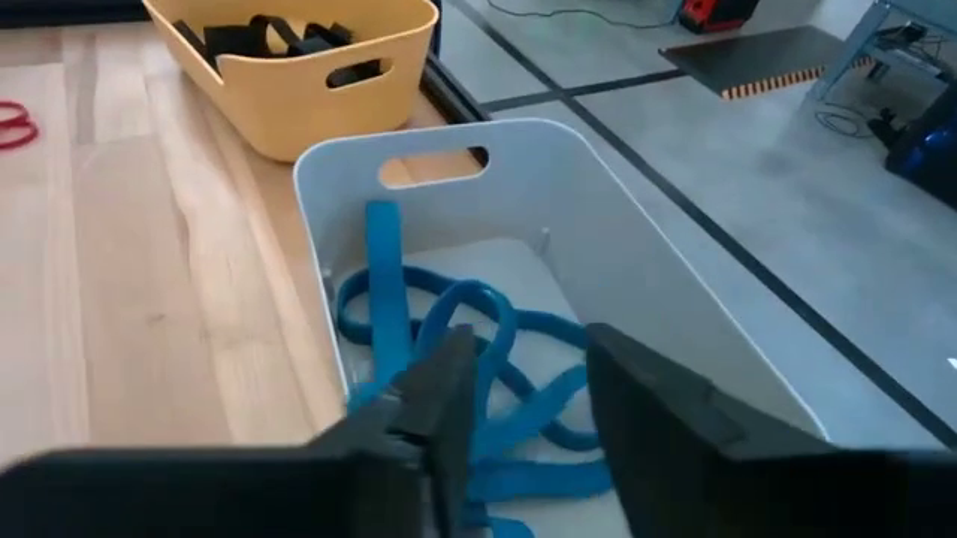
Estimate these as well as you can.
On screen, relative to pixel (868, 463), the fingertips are higher.
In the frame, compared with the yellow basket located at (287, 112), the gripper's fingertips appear lower.
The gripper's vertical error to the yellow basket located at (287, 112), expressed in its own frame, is 41mm up.
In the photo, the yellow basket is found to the left of the gripper.
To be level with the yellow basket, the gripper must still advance 200mm.
